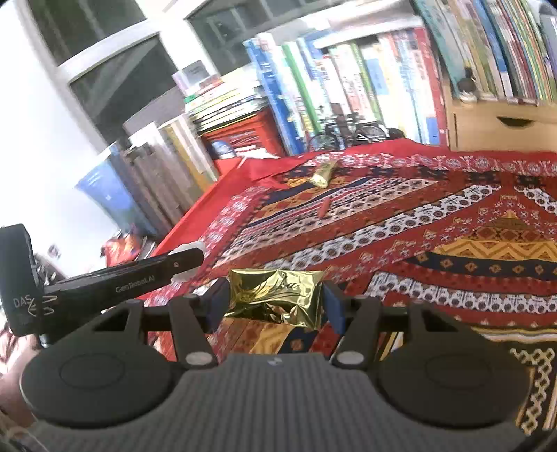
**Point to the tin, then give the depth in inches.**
Tin not found.

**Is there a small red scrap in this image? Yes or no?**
Yes.

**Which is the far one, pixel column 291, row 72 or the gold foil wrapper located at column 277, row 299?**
Pixel column 291, row 72.

